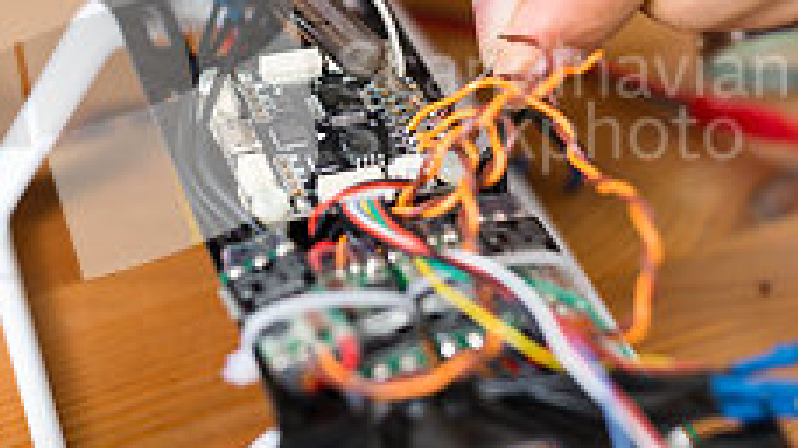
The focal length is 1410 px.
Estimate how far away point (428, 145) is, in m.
0.327
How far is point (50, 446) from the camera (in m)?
0.334
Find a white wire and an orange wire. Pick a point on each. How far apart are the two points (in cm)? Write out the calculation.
White wire: at (621, 418), depth ≈ 25.2 cm
Orange wire: at (491, 131), depth ≈ 30.5 cm
Difference in the image plane ≈ 5.1 cm
Depth difference = 30.5 - 25.2 = 5.3 cm
Distance = √(difference in the image plane² + depth difference²) = √(5.1² + 5.3²) = 7.4 cm
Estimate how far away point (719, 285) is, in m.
0.379
